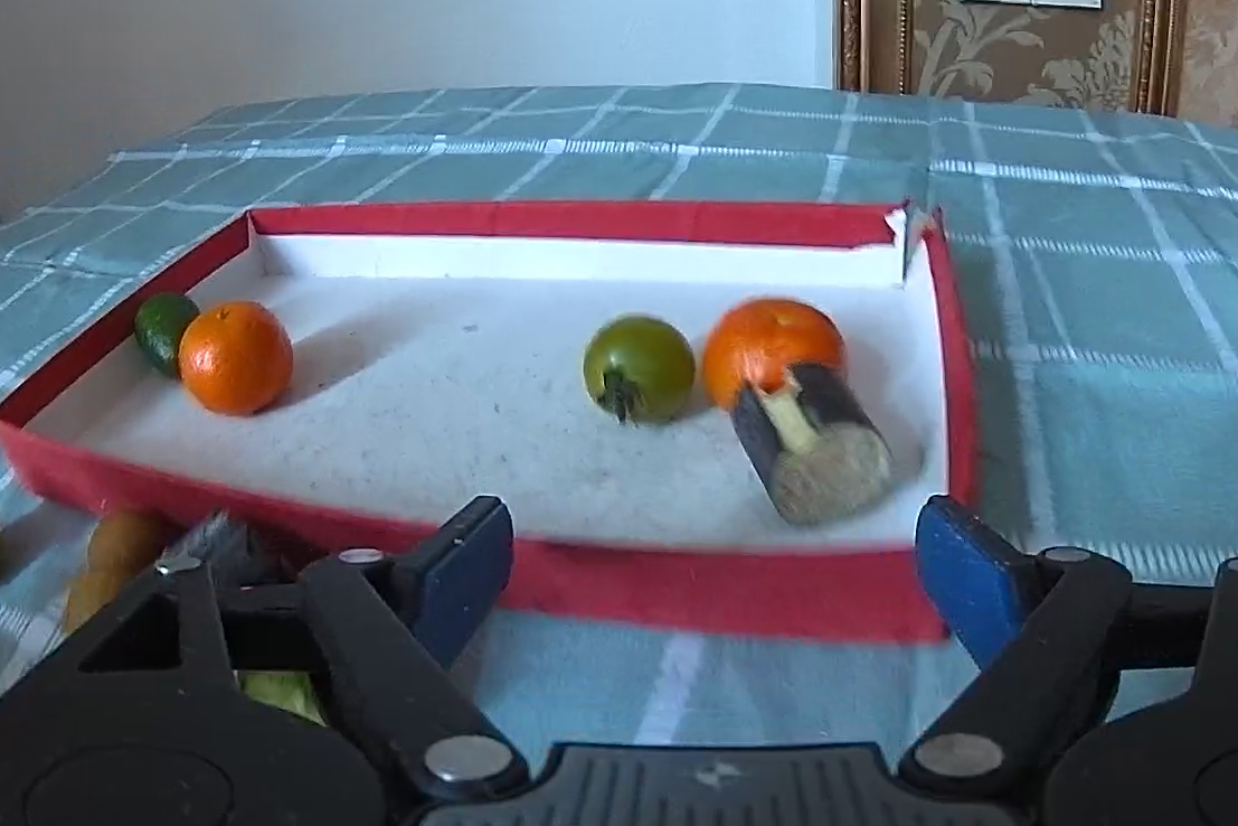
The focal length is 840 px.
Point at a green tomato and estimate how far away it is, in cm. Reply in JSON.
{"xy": [640, 366], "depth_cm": 25.3}
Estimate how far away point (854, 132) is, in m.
0.544
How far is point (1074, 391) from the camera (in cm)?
27.5
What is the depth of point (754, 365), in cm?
24.7
